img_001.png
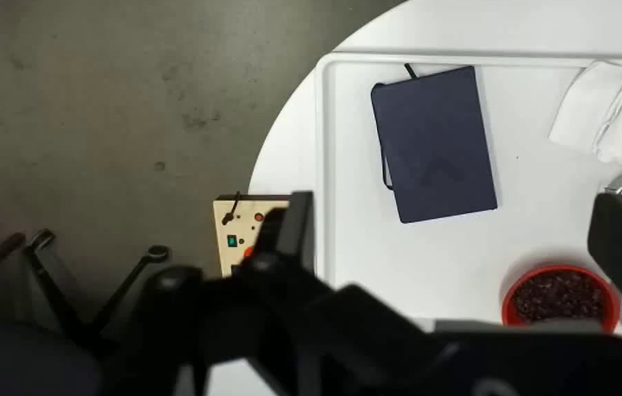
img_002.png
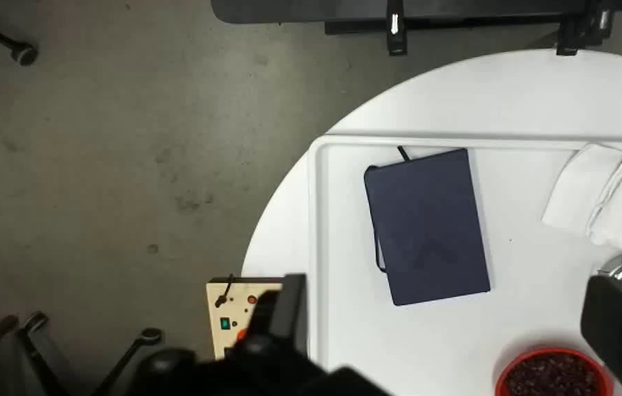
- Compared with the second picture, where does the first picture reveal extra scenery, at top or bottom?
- bottom
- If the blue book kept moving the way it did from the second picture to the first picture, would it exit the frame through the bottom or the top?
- the top
